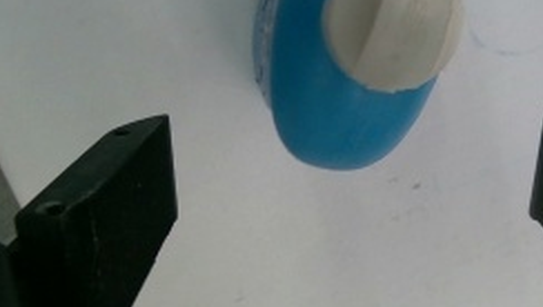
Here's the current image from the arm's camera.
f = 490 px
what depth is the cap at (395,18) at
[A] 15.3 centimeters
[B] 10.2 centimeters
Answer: B
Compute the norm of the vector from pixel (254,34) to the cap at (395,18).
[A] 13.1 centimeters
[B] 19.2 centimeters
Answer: B
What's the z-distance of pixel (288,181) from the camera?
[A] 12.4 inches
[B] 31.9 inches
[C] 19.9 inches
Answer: A
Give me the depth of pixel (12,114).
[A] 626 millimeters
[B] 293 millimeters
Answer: B
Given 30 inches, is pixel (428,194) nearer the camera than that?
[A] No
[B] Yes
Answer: B
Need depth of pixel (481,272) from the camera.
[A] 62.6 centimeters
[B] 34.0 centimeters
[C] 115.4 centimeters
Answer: B
